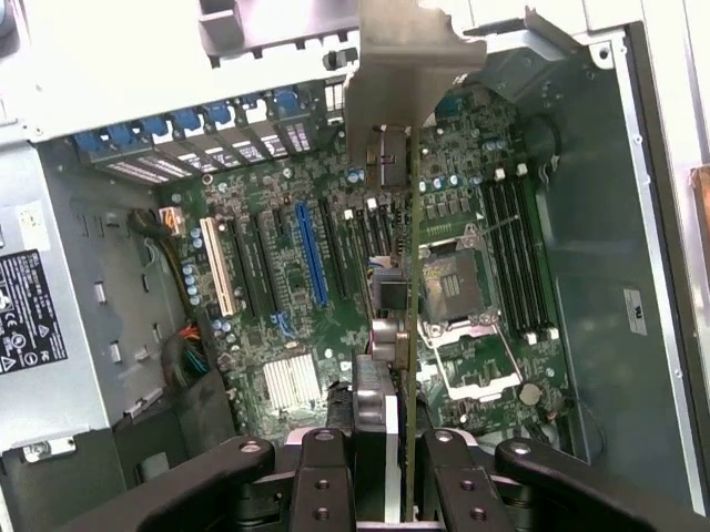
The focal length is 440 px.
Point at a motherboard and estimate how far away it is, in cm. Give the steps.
Position in the image: (284, 241)
Opposite edges: (205, 338), (541, 243)
Apparent size = sqrt((541 - 205)^2 + (338 - 243)^2) = 349 px
Actual size ≈ 31.1 cm
Distance from the camera = focal length * actual size / apparent size = 440 * 31.1 / 349 = 39.2 cm
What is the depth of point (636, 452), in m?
0.314
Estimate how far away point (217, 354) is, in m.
0.389
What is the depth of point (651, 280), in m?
0.250
